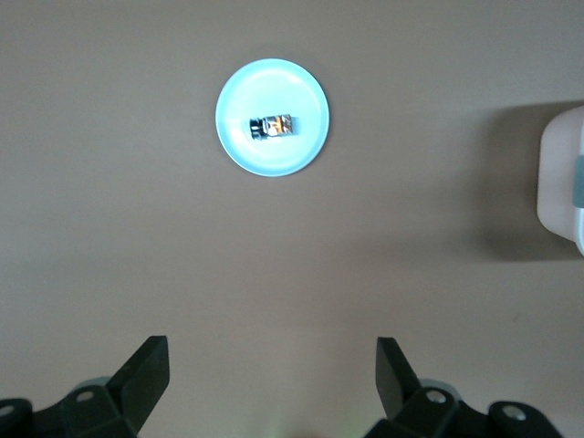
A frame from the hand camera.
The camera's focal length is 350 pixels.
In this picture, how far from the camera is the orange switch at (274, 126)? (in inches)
Depth: 22.3 in.
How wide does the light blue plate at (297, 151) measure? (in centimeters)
Somewhere near 18.6 cm.
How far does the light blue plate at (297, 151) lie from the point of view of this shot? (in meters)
Maybe 0.592 m.
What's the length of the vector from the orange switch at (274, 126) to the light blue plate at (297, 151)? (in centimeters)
About 5.6 cm.
